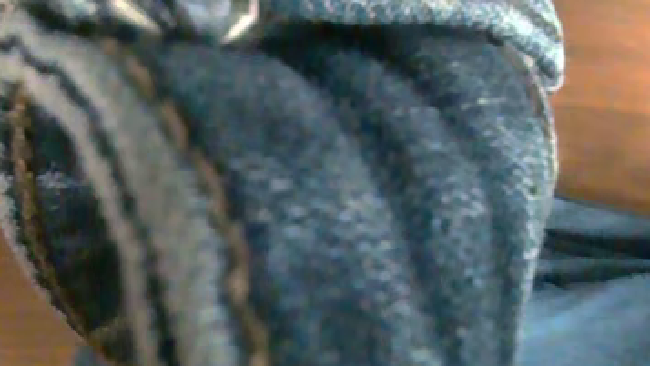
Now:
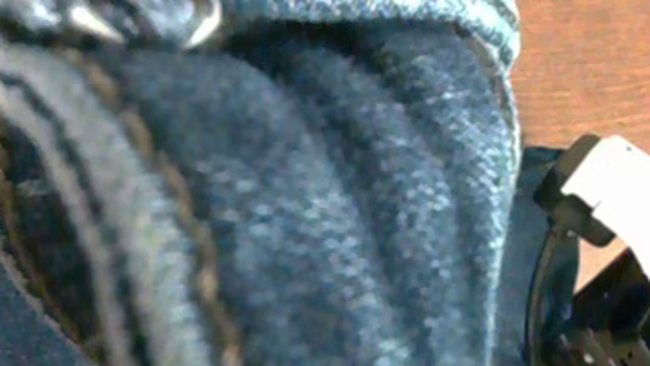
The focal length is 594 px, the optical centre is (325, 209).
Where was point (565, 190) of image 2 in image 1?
out of view
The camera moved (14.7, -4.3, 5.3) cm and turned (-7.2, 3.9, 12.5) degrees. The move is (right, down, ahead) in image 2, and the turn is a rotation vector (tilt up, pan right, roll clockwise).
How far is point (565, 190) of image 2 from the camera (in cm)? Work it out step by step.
Same point in image 1: out of view, so can't triangulate
Depth by eye ≈ 25.5 cm
